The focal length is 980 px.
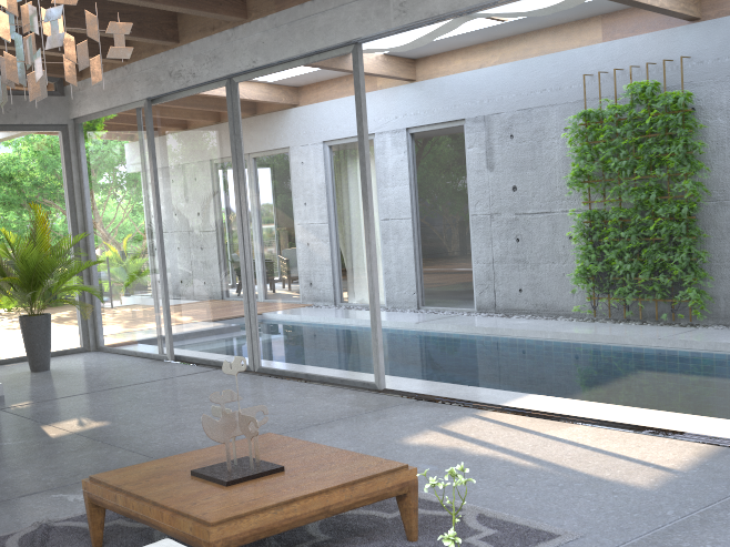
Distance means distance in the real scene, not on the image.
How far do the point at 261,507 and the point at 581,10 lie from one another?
8429 millimetres

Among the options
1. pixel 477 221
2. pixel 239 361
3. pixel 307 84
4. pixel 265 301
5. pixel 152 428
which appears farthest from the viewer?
pixel 477 221

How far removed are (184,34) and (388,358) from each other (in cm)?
370

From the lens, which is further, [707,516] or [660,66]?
[660,66]

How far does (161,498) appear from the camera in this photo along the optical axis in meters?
3.95

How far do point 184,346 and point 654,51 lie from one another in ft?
19.0

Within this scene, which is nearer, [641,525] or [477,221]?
[641,525]

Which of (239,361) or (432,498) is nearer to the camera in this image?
(239,361)

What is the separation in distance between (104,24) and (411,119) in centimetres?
529

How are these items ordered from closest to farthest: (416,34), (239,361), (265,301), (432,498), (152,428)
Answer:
(239,361), (432,498), (152,428), (265,301), (416,34)

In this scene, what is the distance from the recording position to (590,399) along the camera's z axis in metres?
7.25

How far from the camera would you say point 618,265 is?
1057 centimetres

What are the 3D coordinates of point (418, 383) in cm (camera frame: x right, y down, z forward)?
(44, 91, 809)

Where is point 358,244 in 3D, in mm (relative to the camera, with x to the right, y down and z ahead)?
(-50, -230, 7911)

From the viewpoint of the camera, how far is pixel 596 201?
10.7 meters

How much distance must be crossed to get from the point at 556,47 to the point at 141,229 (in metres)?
5.16

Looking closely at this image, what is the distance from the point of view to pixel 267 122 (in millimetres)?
8710

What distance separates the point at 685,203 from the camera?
10044mm

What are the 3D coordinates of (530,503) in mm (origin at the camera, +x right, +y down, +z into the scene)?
(797, 1104, 4698)

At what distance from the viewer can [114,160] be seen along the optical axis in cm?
1086

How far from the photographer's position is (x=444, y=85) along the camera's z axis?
12.8 m

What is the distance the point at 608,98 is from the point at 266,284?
4517 mm

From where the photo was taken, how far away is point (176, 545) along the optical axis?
2873 mm
